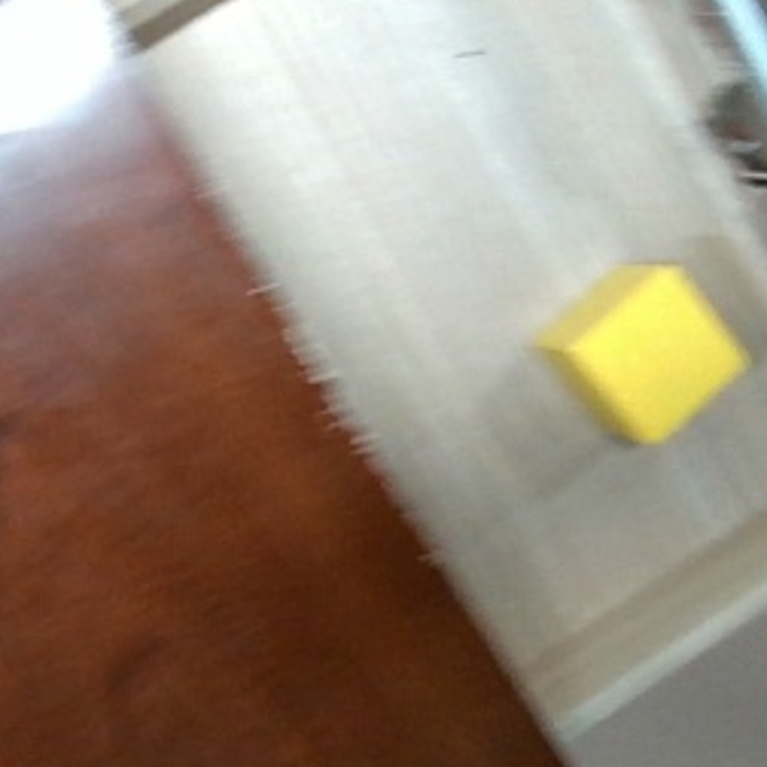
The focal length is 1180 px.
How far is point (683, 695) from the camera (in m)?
0.618
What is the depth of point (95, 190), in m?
0.370
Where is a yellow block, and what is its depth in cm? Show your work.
Location: (643, 348)
Opposite edges: (594, 290), (699, 413)
Size in the image = √((699 - 594)² + (413 - 290)²) = 162 px
True size ≈ 6.2 cm
Depth = focal length × true size / size in the image = 1180 × 6.2 / 162 = 45.2 cm
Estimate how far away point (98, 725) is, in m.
0.392
